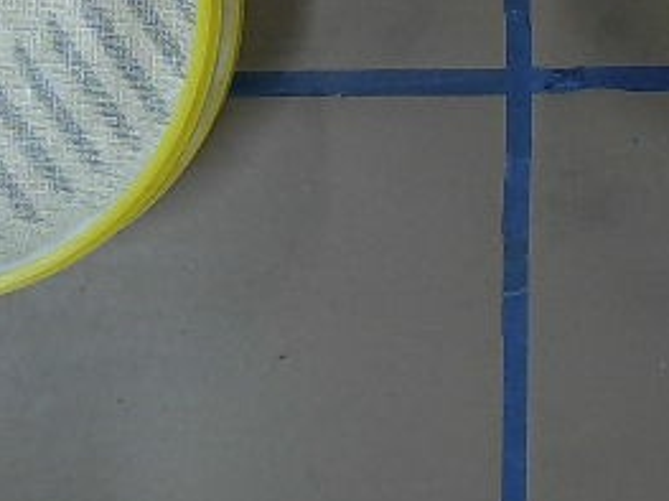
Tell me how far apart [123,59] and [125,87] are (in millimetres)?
10

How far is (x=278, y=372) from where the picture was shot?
1.581 ft

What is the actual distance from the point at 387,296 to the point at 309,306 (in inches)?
1.25

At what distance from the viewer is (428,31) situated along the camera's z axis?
0.451m

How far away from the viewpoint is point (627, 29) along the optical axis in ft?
1.467

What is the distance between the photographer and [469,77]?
0.454m

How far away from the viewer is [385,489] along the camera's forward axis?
1.606 feet

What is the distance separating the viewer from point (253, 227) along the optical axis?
1.542ft

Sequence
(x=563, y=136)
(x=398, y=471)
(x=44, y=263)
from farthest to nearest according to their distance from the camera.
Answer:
(x=398, y=471) → (x=563, y=136) → (x=44, y=263)

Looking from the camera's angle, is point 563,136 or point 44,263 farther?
point 563,136

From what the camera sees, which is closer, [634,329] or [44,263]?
[44,263]

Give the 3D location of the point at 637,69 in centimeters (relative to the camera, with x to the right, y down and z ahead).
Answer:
(11.7, -7.0, 45.0)

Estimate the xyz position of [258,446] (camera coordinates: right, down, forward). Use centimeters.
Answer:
(-3.1, 7.9, 48.9)

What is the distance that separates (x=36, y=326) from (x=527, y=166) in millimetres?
205

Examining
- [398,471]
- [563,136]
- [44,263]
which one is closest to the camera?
[44,263]

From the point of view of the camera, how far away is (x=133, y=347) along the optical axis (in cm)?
48.3

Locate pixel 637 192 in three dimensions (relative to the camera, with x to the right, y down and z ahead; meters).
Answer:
(0.119, -0.023, 0.460)

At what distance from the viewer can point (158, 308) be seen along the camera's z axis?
479 millimetres

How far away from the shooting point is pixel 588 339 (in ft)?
1.551

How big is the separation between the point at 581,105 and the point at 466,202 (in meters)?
0.059

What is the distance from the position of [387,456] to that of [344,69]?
0.158 m

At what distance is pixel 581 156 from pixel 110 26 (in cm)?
18.5
